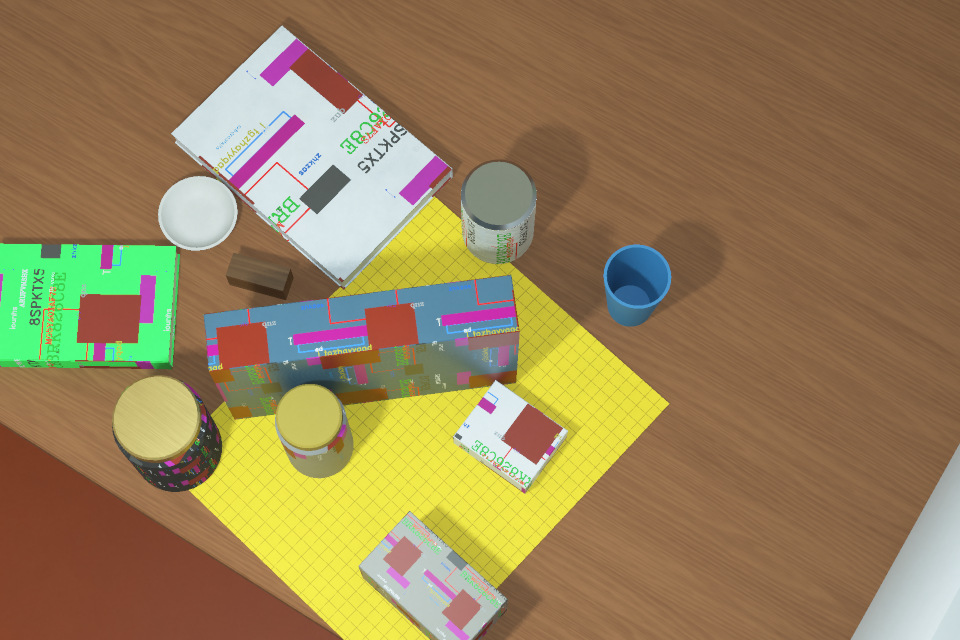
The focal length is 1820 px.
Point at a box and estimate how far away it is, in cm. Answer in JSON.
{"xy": [367, 345], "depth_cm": 165.5}
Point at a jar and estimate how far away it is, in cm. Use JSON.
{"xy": [166, 433], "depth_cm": 168.0}
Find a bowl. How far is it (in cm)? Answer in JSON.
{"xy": [197, 213], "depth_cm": 188.5}
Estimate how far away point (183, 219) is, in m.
1.883
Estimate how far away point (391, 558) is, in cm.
170.8
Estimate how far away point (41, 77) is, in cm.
193.4
